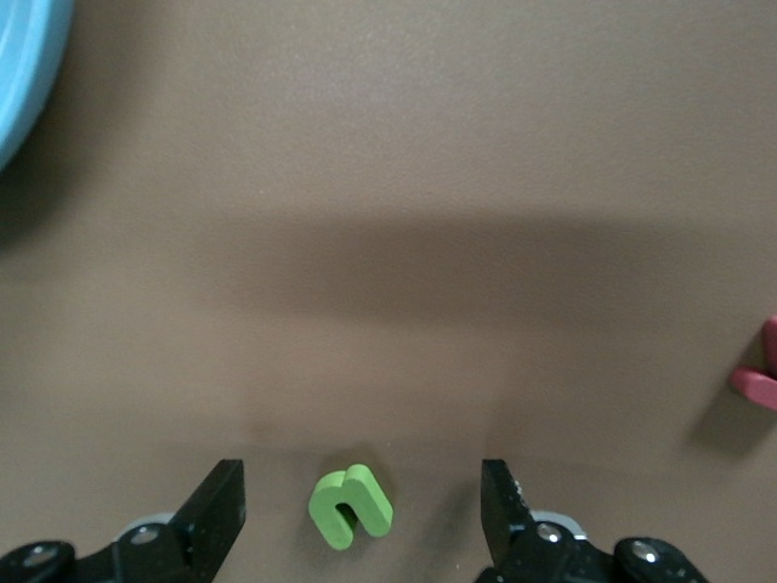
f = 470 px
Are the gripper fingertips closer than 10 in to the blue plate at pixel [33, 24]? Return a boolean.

true

